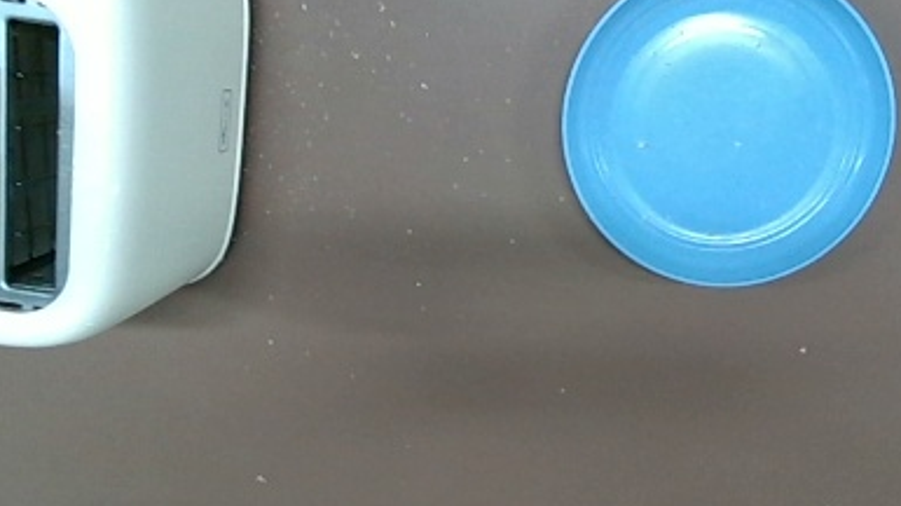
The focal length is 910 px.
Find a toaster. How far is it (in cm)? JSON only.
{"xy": [99, 5], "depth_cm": 40.8}
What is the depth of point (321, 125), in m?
0.577
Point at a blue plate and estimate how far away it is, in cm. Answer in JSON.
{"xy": [726, 99], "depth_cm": 55.6}
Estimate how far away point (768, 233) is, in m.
0.569
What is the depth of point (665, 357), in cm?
60.0
